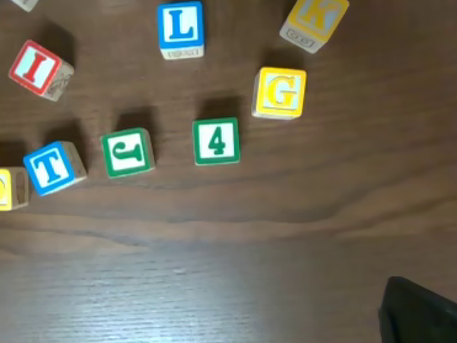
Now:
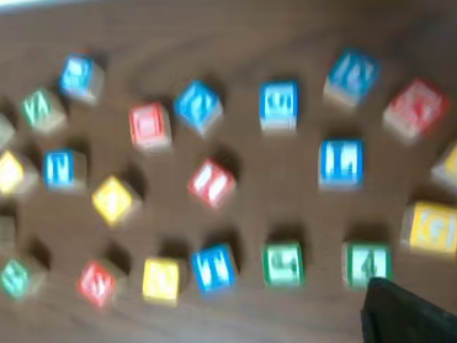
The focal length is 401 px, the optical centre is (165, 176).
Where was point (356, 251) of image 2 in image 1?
[202, 128]
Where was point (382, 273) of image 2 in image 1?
[230, 148]
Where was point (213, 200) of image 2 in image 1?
[42, 89]
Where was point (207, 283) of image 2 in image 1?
[45, 186]
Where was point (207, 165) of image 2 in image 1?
[29, 48]
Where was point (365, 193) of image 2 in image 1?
[213, 64]
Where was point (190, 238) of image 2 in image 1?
[27, 140]
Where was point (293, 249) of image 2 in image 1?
[136, 135]
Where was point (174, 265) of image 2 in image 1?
[5, 172]
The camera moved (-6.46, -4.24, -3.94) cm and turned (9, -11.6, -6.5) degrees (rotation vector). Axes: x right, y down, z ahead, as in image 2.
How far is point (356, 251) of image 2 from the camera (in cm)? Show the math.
In image 1: (202, 128)
Lens distortion: small
Corrected for the turn = (202, 128) rotated by (-9, 11.6, 6.5) degrees = (288, 200)
Disparity in x = 288 - 356 = -68 px
Pixels from centre = 288 - 165 = 123 px
Depth = (focal length * move right - pixels from centre * move ahead) / disparity = (401 * (-6.46) - 123 * (-3.94)) / (-68) = (-2590.46 - (-484.62)) / (-68) = -2105.84 / (-68) = 31.0 cm
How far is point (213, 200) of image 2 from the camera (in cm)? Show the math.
In image 1: (42, 89)
Lens distortion: small
Corrected for the turn = (42, 89) rotated by (-9, 11.6, 6.5) degrees = (135, 147)
Disparity in x = 135 - 213 = -78 px
Pixels from centre = 135 - 165 = -30 px
Depth = (focal length * move right - pixels from centre * move ahead) / disparity = (401 * (-6.46) - (-30) * (-3.94)) / (-78) = (-2590.46 - 118.2) / (-78) = -2708.66 / (-78) = 34.7 cm
